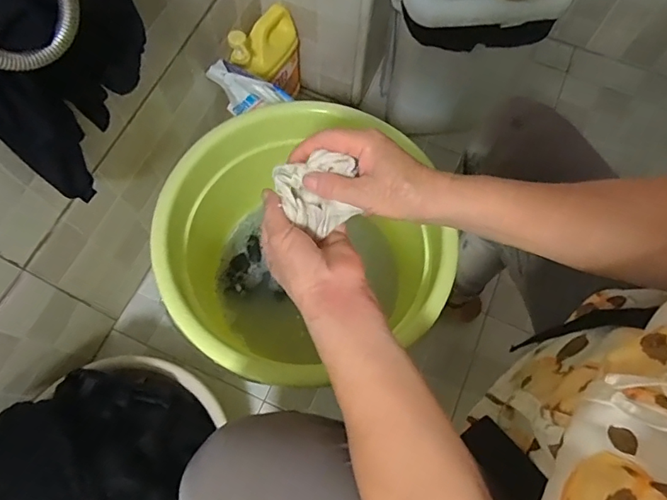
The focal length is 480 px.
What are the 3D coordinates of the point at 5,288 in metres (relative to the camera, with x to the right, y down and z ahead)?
(-0.386, 0.045, 0.562)

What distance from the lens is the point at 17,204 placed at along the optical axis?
532 millimetres

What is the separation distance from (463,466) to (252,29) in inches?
29.60

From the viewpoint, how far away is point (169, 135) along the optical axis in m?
0.77

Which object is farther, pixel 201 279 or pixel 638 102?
pixel 638 102

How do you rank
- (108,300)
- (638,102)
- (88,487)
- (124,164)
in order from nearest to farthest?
(88,487), (124,164), (108,300), (638,102)

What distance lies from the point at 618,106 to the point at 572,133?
788mm

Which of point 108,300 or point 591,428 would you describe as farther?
point 108,300

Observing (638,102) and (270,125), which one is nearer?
(270,125)

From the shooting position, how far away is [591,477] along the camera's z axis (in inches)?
10.07

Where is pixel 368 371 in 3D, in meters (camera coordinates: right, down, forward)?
(0.025, 0.087, 0.344)

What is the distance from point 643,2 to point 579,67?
0.16 m

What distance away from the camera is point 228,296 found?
743mm

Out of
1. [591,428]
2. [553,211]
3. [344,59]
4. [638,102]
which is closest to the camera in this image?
[591,428]

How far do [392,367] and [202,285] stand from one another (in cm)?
45.8

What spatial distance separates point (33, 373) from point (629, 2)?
1.31 m

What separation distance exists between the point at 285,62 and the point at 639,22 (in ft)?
2.59

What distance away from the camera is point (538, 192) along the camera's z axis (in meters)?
0.37

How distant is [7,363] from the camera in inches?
24.72

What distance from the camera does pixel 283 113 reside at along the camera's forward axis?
2.069ft

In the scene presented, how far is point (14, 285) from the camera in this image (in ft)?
1.89

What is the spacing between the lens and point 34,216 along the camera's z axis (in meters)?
0.56

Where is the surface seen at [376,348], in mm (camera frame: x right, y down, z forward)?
(32, 72, 351)
